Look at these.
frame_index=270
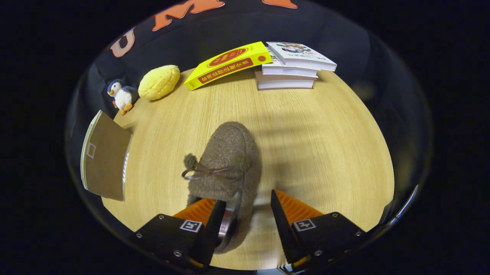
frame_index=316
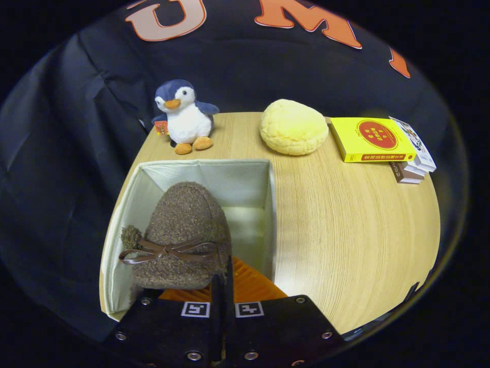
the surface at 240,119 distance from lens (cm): 51
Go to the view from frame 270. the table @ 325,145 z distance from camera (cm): 21
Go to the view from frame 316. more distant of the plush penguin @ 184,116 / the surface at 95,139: surface at 95,139
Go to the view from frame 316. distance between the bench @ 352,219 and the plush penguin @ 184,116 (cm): 48
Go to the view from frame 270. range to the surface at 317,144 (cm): 21
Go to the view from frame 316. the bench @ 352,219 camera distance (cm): 32
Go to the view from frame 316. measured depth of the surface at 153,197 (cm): 24
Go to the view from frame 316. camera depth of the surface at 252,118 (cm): 51
